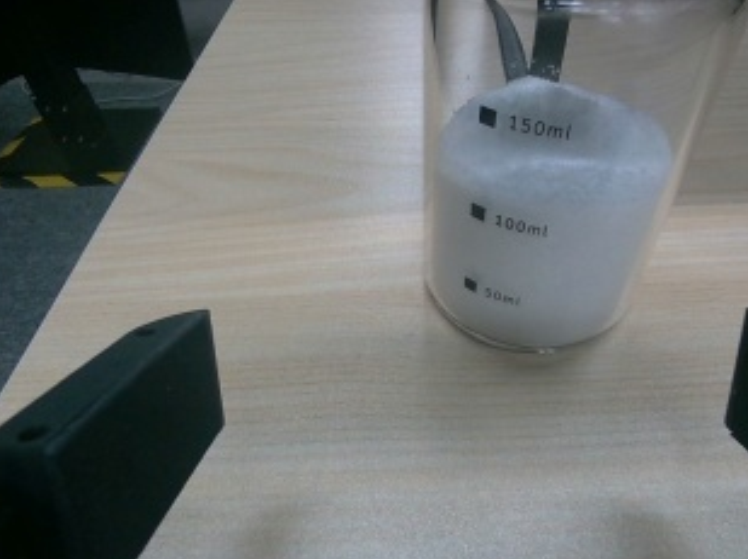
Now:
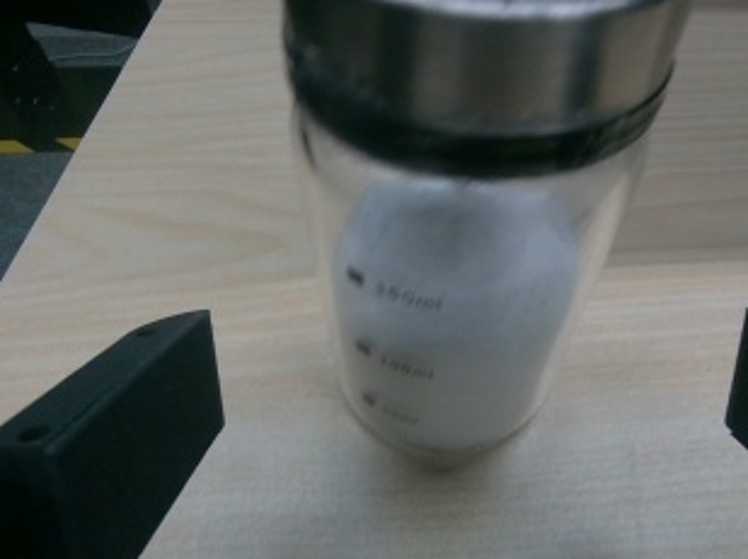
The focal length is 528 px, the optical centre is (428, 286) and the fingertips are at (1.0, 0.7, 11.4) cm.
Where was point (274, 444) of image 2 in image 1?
[366, 344]
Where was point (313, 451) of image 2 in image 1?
[405, 351]
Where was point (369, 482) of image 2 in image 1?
[462, 376]
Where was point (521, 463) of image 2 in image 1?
[608, 362]
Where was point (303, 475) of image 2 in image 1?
[396, 370]
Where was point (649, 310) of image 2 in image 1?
[720, 240]
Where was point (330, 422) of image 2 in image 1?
[420, 327]
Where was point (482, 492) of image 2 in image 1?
[573, 385]
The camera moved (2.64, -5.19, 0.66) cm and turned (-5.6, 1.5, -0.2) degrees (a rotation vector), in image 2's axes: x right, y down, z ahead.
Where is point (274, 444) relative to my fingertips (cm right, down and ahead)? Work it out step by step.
Same point in image 1: (366, 344)
Lens distortion: small
Without the rotation = (366, 344) rotated by (5.6, -1.5, 0.2) degrees = (352, 292)
Parallax in y = 292 - 444 = -152 px
Pixels from centre = 292 - 286 = 6 px
Depth = (focal length × move down - pixels from centre × move ahead) / parallax = (528 × (-5.19) - 6 × 0.66) / (-152) = (-2740.32 - 3.96) / (-152) = -2744.28 / (-152) = 18.1 cm
Right of the camera = (x - centre x) × depth / focal length = (274 - 428) × 18.1 / 528 = -5.3 cm
Down from the camera = (y - centre y) × depth / focal length = (444 - 286) × 18.1 / 528 = 5.4 cm
Offset = (right, down, depth) - fingertips = (-5.3, 5.4, 18.1) - (1.0, 0.7, 11.4) = (-6.3, 4.7, 6.7) cm
Is that point where the fingertips would close? no
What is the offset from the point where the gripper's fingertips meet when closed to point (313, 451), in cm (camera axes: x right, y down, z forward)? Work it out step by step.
Same point in image 1: (405, 351)
Lens distortion: small
Without the rotation = (405, 351) rotated by (5.6, -1.5, 0.2) degrees = (391, 299)
Parallax in y = 299 - 451 = -152 px
Pixels from centre = 299 - 286 = 13 px
Depth = (focal length × move down - pixels from centre × move ahead) / parallax = (528 × (-5.19) - 13 × 0.66) / (-152) = (-2740.32 - 8.58) / (-152) = -2748.9 / (-152) = 18.1 cm
Right of the camera = (x - centre x) × depth / focal length = (313 - 428) × 18.1 / 528 = -3.9 cm
Down from the camera = (y - centre y) × depth / focal length = (451 - 286) × 18.1 / 528 = 5.7 cm
Offset = (right, down, depth) - fingertips = (-3.9, 5.7, 18.1) - (1.0, 0.7, 11.4) = (-4.9, 5.0, 6.7) cm
Is that point where the fingertips would close? no
